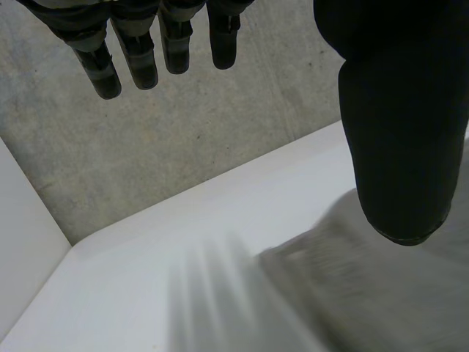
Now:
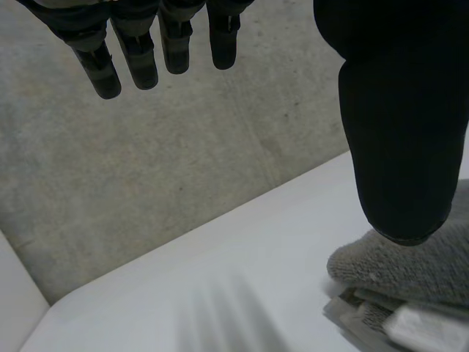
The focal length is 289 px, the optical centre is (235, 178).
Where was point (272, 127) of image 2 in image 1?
[294, 77]
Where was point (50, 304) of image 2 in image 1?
[71, 245]
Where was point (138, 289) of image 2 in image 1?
[158, 230]
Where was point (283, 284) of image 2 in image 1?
[307, 224]
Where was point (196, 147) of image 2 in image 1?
[216, 95]
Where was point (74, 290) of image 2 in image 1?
[94, 233]
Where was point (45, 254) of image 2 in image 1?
[65, 196]
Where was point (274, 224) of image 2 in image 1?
[294, 173]
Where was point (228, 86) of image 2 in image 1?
[250, 29]
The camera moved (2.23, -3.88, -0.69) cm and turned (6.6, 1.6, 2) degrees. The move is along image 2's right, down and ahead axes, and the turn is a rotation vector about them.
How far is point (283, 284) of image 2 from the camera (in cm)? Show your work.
Match in image 1: (307, 224)
Lens distortion: small
With the camera's turn undone = (307, 224) rotated by (-6.6, -1.6, -2) degrees = (302, 256)
Shift in y = 256 − 284 = -28 px
Pixels from centre = 256 − 178 = 78 px
Depth = (focal length × move down − pixels from centre × move ahead) ÷ shift = (289 × (-3.88) − 78 × (-0.69)) ÷ (-28) = (-1121.32 − (-53.82)) ÷ (-28) = -1067.5 ÷ (-28) = 38.1 cm
